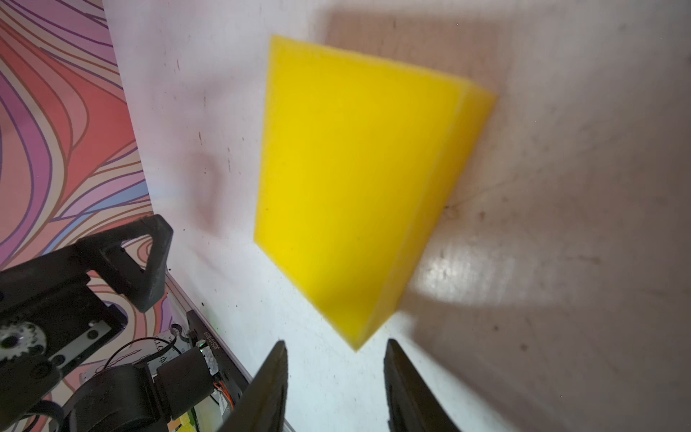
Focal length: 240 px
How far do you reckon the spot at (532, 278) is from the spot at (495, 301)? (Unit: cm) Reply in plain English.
That's roughly 1.3 cm.
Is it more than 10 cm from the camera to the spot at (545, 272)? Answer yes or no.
no
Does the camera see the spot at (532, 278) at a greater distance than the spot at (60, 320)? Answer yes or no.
no
